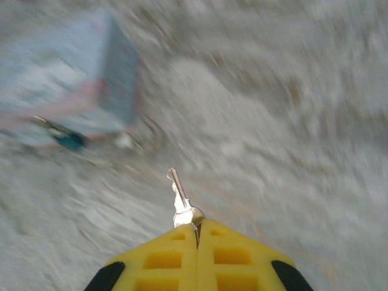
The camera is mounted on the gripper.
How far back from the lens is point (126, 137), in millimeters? Around 291 mm.
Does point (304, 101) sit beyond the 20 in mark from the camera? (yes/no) no
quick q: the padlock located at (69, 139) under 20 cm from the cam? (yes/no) no
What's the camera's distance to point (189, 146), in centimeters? About 25.7 cm from the camera.
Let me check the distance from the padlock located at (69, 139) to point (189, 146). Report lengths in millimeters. Estimated: 153 mm.
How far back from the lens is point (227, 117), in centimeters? Approximately 25.6 cm.
